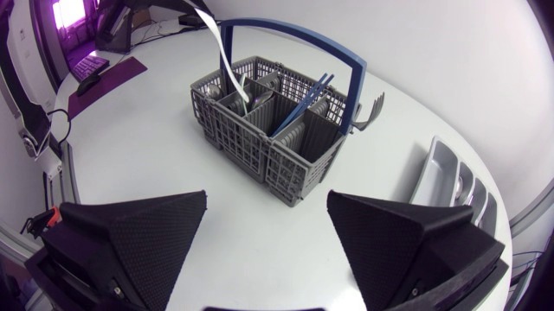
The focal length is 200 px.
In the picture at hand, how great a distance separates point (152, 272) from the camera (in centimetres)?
5.4

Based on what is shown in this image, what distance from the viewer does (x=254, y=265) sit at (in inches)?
8.78

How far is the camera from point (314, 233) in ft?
0.841

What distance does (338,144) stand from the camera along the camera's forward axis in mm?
212

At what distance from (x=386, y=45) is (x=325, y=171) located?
1.785 ft

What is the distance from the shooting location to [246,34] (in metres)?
0.780

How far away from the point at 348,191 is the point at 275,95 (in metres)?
0.194

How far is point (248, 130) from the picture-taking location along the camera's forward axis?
22.3 cm

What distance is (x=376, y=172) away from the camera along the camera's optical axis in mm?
330

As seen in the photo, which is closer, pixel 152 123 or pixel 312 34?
pixel 312 34

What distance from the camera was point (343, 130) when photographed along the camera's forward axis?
217mm

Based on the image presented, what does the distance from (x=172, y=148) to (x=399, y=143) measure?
0.487 m

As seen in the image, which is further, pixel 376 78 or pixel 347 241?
pixel 376 78

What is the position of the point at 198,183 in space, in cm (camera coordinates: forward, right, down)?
(29.9, -11.3, 6.1)

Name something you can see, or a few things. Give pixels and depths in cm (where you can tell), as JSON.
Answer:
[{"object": "silver utensil", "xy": [227, 65]}, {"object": "fork", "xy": [373, 114], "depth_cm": 17.6}]

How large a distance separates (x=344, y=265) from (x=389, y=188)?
0.169m

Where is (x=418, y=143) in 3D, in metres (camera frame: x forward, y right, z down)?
(0.390, 0.374, -0.004)

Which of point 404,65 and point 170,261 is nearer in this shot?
point 170,261
